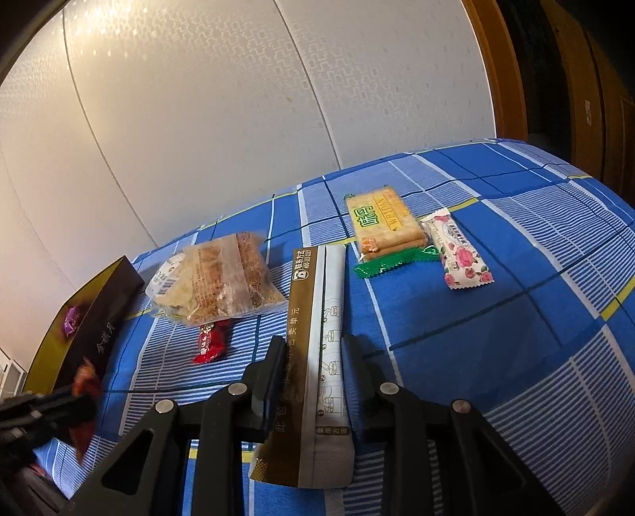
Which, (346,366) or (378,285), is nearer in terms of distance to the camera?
(346,366)

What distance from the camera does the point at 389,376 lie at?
107 mm

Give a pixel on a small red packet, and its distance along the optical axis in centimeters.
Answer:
(212,341), 15.1 centimeters

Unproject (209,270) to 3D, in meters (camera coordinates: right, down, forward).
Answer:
(-0.076, -0.005, 0.170)

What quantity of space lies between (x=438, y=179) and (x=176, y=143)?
0.398m

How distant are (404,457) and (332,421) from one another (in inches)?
2.05

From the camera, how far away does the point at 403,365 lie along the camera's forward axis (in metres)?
0.109

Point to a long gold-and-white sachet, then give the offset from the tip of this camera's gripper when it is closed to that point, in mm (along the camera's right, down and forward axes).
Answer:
(317, 310), offset (2, -17, 11)

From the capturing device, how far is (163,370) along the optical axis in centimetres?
15.8

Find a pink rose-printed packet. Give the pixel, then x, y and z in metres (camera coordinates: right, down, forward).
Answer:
(456, 250), at (0.093, -0.017, 0.138)

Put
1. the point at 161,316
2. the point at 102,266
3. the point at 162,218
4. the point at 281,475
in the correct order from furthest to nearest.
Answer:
the point at 102,266 → the point at 162,218 → the point at 161,316 → the point at 281,475

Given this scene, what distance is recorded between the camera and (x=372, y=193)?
214mm

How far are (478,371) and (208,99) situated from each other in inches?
17.76

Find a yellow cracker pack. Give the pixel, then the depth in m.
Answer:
(381,226), 0.172 m

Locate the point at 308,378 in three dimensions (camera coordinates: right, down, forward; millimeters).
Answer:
(-2, 49, 110)

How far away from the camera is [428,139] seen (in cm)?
35.5

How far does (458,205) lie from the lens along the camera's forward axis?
7.45 inches

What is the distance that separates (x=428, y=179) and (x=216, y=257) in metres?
0.236

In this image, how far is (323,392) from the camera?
0.104 m

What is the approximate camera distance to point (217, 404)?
0.220 ft

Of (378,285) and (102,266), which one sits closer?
(378,285)
